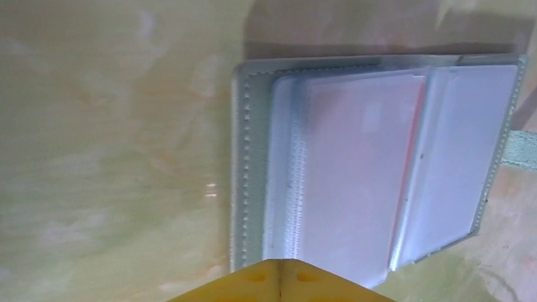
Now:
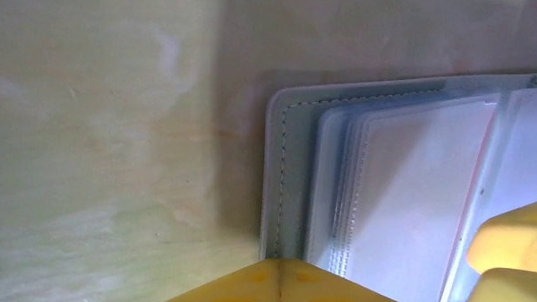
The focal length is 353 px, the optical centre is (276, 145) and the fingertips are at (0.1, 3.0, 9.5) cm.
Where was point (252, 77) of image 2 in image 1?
[216, 48]
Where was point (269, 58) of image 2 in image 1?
[230, 33]
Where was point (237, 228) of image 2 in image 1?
[207, 176]
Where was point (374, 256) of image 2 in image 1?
[326, 206]
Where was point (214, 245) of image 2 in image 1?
[187, 191]
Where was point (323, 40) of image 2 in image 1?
[274, 20]
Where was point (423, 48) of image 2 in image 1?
[360, 30]
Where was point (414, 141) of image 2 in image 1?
[353, 105]
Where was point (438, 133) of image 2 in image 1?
[373, 100]
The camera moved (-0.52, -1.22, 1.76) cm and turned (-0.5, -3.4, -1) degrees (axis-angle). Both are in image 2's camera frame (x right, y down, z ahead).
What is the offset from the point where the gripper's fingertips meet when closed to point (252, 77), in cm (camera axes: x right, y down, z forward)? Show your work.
In image 1: (216, 48)
Lens distortion: small
With the camera's turn undone = (216, 48) rotated by (0.5, 3.4, 1) degrees = (239, 45)
Shift in y = 45 − 77 = -32 px
Pixels from centre = 45 − 145 = -100 px
Depth = (focal length × move down − pixels from centre × move ahead) / shift = (353 × (-1.22) − (-100) × 1.76) / (-32) = (-430.66 − (-176)) / (-32) = -254.66 / (-32) = 8.0 cm
Right of the camera = (x − centre x) × depth / focal length = (252 − 276) × 8.0 / 353 = -0.5 cm
Down from the camera = (y − centre y) × depth / focal length = (77 − 145) × 8.0 / 353 = -1.5 cm
Offset = (right, down, depth) − fingertips = (-0.5, -1.5, 8.0) − (0.1, 3.0, 9.5) = (-0.6, -4.5, -1.5) cm
Between the fingers? no
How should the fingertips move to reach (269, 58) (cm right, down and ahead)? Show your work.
In image 1: (230, 33)
Lens distortion: small
With the camera's turn undone = (230, 33) rotated by (0.5, 3.4, 1) degrees = (253, 30)
Shift in y = 30 − 58 = -28 px
Pixels from centre = 30 − 145 = -115 px
Depth = (focal length × move down − pixels from centre × move ahead) / shift = (353 × (-1.22) − (-115) × 1.76) / (-28) = (-430.66 − (-202.4)) / (-28) = -228.26 / (-28) = 8.2 cm
Right of the camera = (x − centre x) × depth / focal length = (269 − 276) × 8.2 / 353 = -0.2 cm
Down from the camera = (y − centre y) × depth / focal length = (58 − 145) × 8.2 / 353 = -2.0 cm
Offset = (right, down, depth) − fingertips = (-0.2, -2.0, 8.2) − (0.1, 3.0, 9.5) = (-0.3, -5.0, -1.3) cm
Between the fingers? no
